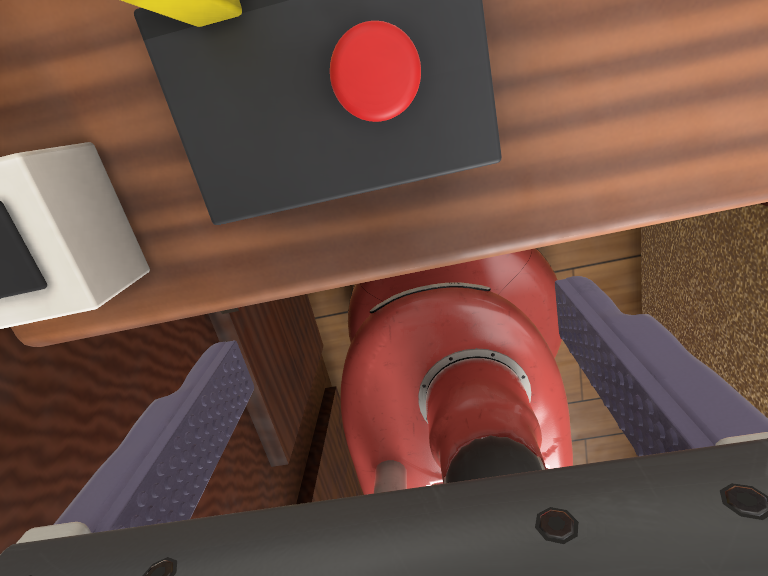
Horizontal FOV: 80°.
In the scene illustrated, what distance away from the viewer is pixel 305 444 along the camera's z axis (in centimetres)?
94.6

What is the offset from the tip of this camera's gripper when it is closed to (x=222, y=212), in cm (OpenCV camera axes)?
(-7.0, -4.7, 3.5)

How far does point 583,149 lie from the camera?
22.1cm

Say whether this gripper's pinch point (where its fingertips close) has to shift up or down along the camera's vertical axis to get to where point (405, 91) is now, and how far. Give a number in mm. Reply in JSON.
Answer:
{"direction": "up", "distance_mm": 76}

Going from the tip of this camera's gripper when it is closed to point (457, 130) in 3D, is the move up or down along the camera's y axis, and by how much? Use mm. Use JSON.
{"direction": "up", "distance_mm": 75}

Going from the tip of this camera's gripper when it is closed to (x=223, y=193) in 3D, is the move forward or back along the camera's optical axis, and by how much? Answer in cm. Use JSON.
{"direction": "forward", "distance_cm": 3.2}

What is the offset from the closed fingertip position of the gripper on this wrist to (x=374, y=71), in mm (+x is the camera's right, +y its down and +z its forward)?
(-7, -81, -15)

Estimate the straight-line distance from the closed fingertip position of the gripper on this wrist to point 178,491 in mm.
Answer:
75

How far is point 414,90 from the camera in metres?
0.140

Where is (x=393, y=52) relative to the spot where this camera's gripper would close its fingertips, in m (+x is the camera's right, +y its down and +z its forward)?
(-0.001, -0.086, -0.017)

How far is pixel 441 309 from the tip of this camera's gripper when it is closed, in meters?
0.490

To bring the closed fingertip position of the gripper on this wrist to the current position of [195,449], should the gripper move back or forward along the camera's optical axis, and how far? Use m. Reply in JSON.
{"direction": "back", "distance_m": 0.034}

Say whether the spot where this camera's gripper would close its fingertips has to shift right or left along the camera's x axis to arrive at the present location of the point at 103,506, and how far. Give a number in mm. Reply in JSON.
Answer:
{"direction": "left", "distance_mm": 60}

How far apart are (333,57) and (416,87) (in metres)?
0.026

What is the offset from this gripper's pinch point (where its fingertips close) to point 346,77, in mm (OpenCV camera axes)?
(-15, -80, -14)

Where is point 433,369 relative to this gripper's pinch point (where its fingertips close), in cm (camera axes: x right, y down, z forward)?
(6.8, 10.2, 51.2)

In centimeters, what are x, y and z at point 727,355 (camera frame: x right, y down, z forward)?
(56.3, 11.1, 75.1)

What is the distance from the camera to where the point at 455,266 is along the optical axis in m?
0.914

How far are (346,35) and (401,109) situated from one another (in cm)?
2.6

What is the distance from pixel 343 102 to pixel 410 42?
2.6 centimetres
